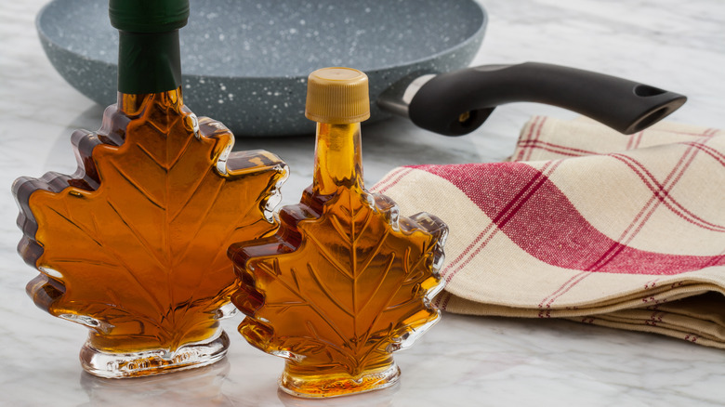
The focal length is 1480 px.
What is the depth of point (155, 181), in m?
0.58
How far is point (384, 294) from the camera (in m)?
0.60
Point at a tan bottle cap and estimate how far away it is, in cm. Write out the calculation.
Location: (337, 96)
Edge pixels: (307, 95), (369, 98)
Size in the image = √((369 − 307)² + (98 − 95)²) = 62 px
True size ≈ 2.3 cm
Depth = focal length × true size ÷ size in the image = 1480 × 2.3 ÷ 62 = 54.9 cm
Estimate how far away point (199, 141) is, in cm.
58.6
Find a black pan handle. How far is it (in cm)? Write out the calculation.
Location: (542, 87)
Edge pixels: (414, 98), (684, 98)
Size in the image = 684 − 414 = 270 px
True size ≈ 14.3 cm
Depth = focal length × true size ÷ size in the image = 1480 × 14.3 ÷ 270 = 78.4 cm
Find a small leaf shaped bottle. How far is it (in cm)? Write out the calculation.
Location: (340, 263)
Edge pixels: (332, 394), (346, 68)
Size in the image = √((346 − 332)² + (394 − 68)²) = 326 px
True size ≈ 13.0 cm
Depth = focal length × true size ÷ size in the image = 1480 × 13.0 ÷ 326 = 59.0 cm
